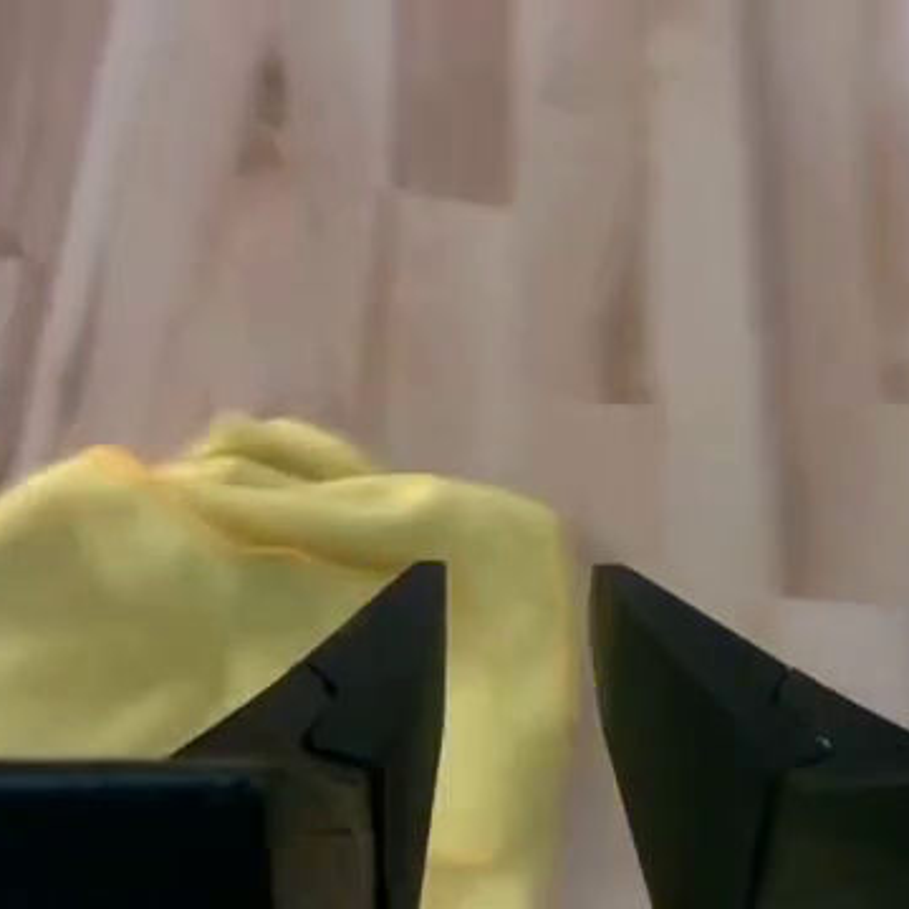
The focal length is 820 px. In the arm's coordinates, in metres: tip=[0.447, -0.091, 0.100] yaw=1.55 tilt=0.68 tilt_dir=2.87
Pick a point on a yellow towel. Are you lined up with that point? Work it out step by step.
Yellow towel: pixel (150, 594)
Going straight down, the gripper lands at: (414, 662)
Gap right in the image ≈ -0.065 m
Gap up in the image ≈ 0.014 m
Image right, in the arm's axes = (cos(yaw), sin(yaw)) = (cos(1.55), sin(1.55)) = (0.021, 1.000)
Image up, in the arm's axes = (-sin(yaw), cos(yaw)) = (-1.000, 0.021)
Move = gap right × image right + gap up × image up = -0.065 × (0.021, 1.000) + 0.014 × (-1.000, 0.021) = (-0.015, -0.065) m
Target = tip + move = (0.447, -0.091) + (-0.015, -0.065) = (0.432, -0.156) m
Length of the move = √((-0.015)² + (-0.065)²) = 0.067 m
Lined up (within 0.02 m)? 0.067 ≥ 0.02, so no
